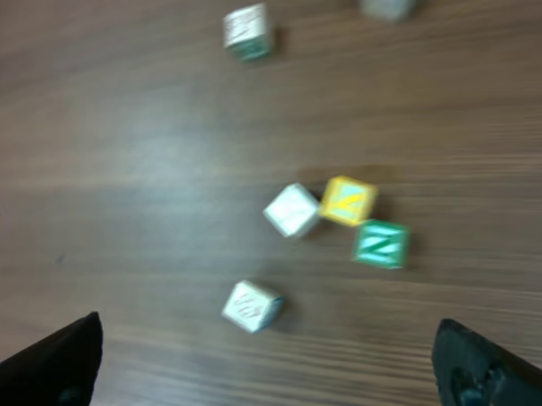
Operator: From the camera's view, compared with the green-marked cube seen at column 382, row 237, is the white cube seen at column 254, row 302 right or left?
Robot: left
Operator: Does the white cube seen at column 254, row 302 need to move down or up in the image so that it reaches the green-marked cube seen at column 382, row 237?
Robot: up
